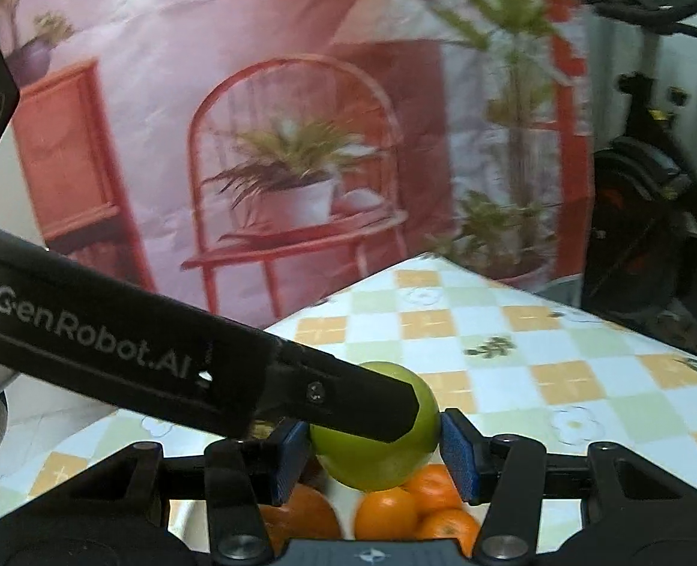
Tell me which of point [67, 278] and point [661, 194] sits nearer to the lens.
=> point [67, 278]
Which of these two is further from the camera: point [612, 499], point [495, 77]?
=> point [495, 77]
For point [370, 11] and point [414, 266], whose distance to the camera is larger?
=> point [370, 11]
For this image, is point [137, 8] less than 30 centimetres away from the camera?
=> no
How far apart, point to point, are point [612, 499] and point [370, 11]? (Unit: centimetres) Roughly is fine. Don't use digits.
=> eighty-seven centimetres
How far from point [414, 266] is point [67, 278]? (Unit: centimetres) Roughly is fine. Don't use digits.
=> fifty-three centimetres
